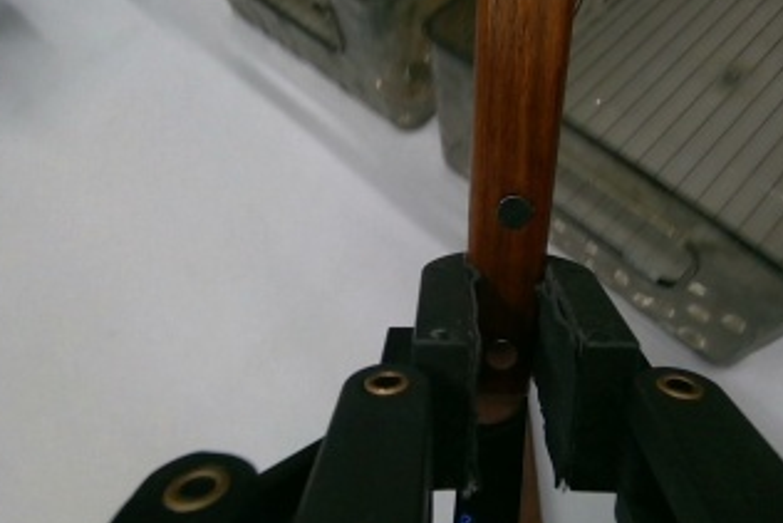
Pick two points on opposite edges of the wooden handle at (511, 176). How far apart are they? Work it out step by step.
Physical size ≈ 1.3 cm
Edge pixels: (471, 174), (552, 179)
Size in pixels = √((552 - 471)² + (179 - 174)²) = 81 px
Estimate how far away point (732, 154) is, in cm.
24.1
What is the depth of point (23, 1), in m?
0.335
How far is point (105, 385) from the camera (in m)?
0.219
